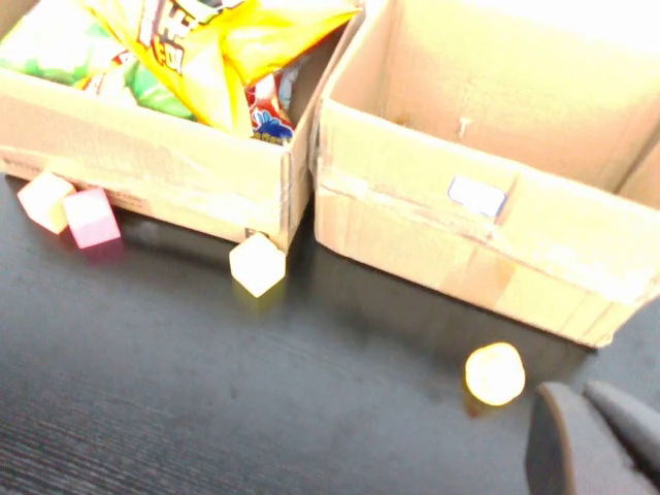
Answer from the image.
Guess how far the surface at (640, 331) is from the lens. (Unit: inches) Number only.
22.6
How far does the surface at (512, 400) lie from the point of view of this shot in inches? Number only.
20.8
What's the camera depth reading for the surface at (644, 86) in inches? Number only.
21.7
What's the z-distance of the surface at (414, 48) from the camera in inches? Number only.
23.5
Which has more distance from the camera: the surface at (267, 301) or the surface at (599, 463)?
surface at (267, 301)
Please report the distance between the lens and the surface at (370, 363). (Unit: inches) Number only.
21.1
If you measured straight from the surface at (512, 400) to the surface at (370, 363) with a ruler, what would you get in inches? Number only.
4.8
